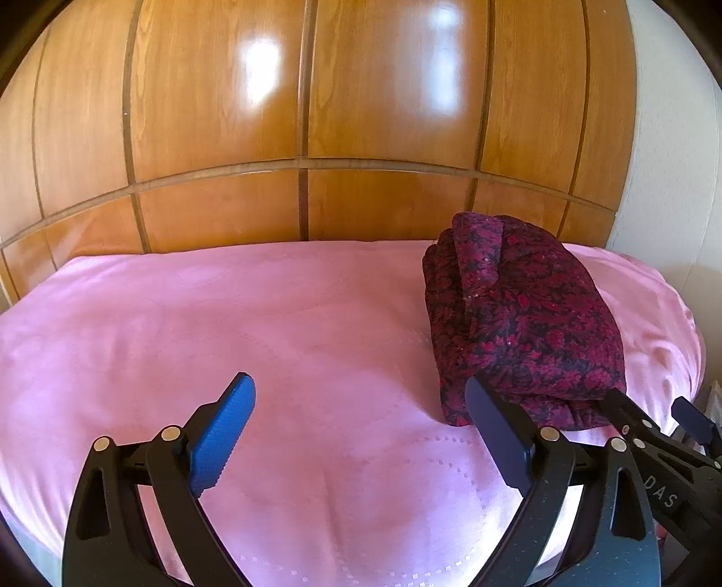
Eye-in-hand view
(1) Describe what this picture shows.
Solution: A robot gripper with two fingers is in front of a bed covered in a pink sheet, with a folded dark red floral blanket on it and a wood-panelled wall behind.
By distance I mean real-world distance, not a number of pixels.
(2) Length of the straight line joining pixel column 455, row 370 and pixel column 170, row 104?
Solution: 24.6 in.
(3) How much farther away does pixel column 330, row 81 sit than pixel column 350, row 345?
Solution: 3.4 in.
(4) Of the two, the glossy wooden panelled wall at pixel column 307, row 118 and the pink bedspread at pixel column 271, row 325, which is closest to the camera?
Solution: The pink bedspread.
(5) What is the Euclidean distance between the pink bedspread at pixel column 271, row 325 and the glossy wooden panelled wall at pixel column 307, row 118?
Solution: 14.9 in.
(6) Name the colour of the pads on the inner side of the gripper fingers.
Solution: Blue
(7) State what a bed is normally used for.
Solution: It is used for sleeping or resting on.
